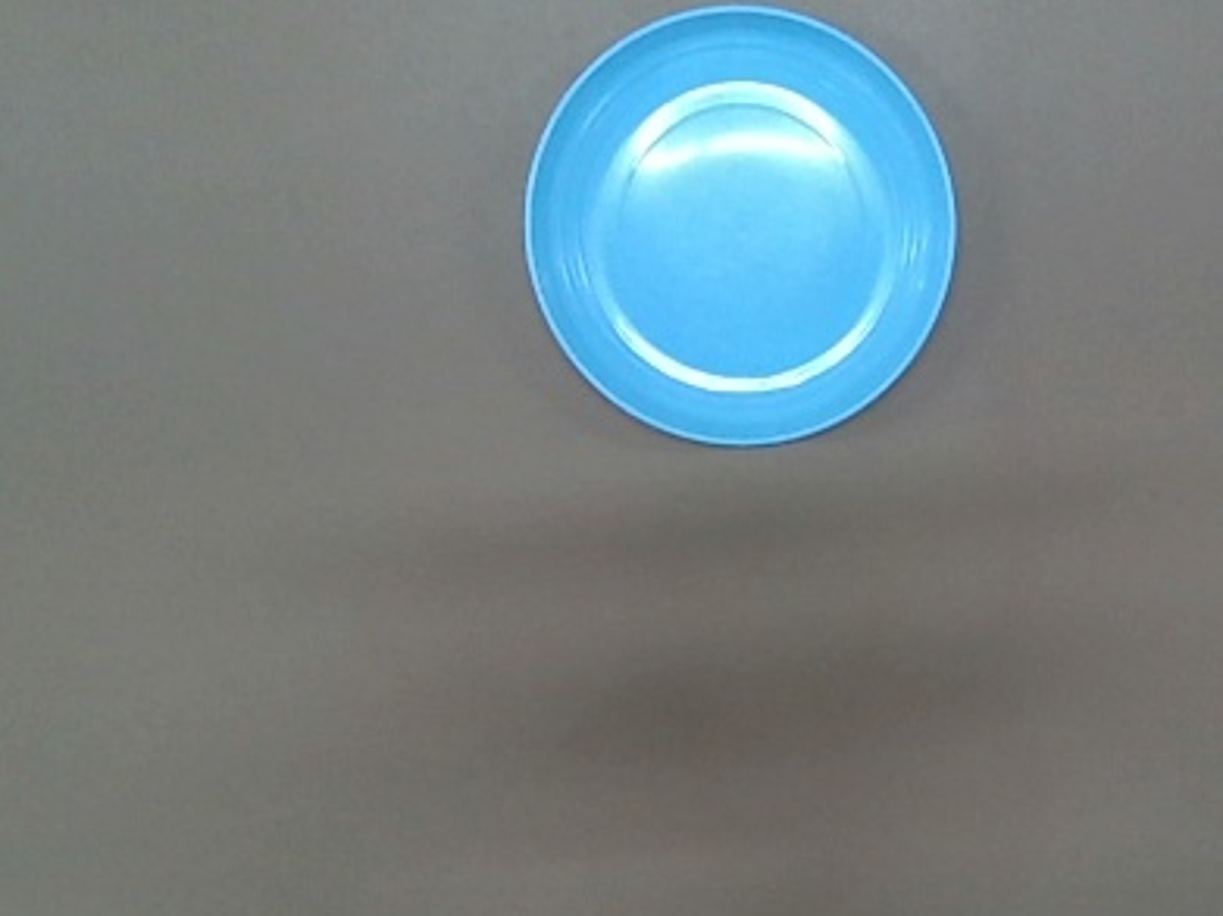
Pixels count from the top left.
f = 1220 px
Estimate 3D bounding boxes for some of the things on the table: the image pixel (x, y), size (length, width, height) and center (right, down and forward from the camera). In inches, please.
1. blue plate: [742, 223], [7.6, 7.6, 0.7], [2.4, -4.2, 22.5] in

